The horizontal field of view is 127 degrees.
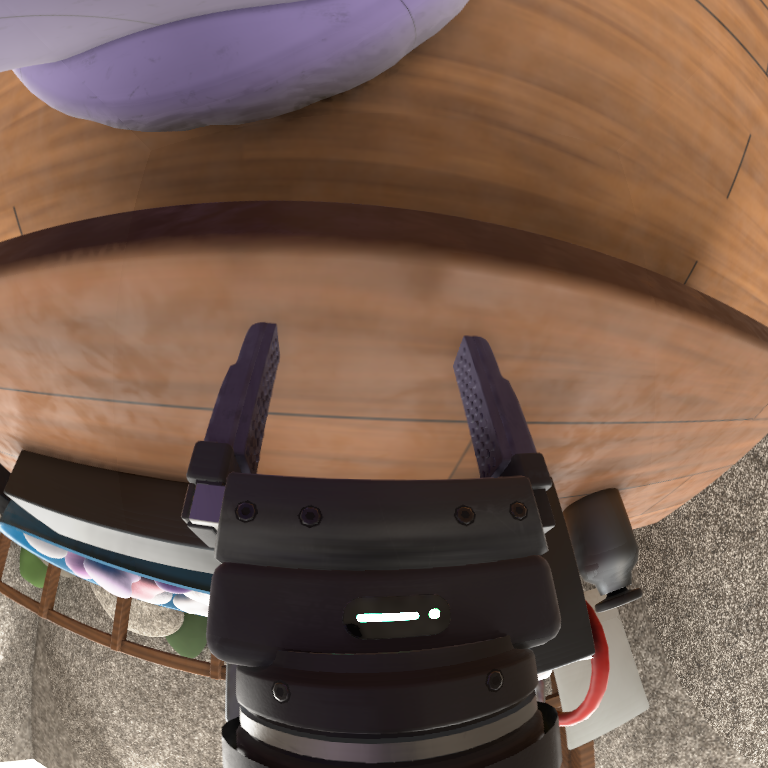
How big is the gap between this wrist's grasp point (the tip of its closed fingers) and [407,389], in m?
0.07

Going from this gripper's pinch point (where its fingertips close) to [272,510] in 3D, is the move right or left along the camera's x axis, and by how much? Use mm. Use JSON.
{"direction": "left", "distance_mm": 17}

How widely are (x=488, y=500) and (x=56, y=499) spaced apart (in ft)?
1.26

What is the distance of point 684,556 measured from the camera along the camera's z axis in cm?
106.5

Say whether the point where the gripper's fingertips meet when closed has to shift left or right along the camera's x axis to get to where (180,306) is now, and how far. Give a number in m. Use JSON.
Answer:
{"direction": "left", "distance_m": 0.090}

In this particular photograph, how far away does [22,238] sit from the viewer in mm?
126

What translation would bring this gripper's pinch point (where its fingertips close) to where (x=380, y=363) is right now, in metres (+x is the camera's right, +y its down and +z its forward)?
(0.003, 0.005, 0.045)

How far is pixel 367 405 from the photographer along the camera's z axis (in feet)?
0.65

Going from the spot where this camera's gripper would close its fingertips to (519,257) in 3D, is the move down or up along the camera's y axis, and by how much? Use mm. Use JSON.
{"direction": "up", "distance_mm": 43}

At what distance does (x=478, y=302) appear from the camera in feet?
0.49

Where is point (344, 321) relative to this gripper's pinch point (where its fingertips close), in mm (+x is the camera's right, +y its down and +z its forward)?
(-13, -13, 24)

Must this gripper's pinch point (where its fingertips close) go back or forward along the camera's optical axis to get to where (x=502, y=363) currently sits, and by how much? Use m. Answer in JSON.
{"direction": "forward", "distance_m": 0.049}

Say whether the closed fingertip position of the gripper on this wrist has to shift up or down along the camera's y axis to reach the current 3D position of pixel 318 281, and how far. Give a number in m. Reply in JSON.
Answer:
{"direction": "up", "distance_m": 0.028}

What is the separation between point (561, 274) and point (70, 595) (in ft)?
12.36

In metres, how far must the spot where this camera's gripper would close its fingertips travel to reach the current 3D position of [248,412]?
0.06

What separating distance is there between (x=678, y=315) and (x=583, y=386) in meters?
0.08

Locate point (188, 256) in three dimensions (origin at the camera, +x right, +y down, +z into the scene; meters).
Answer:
(-0.082, -0.054, 0.122)

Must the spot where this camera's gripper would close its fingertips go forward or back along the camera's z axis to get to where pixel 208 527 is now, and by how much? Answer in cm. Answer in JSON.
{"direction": "back", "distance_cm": 6.3}

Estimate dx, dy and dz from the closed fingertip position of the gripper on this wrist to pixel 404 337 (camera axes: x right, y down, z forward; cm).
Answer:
(1.5, -0.7, 3.3)

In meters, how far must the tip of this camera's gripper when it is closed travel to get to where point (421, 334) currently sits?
0.04
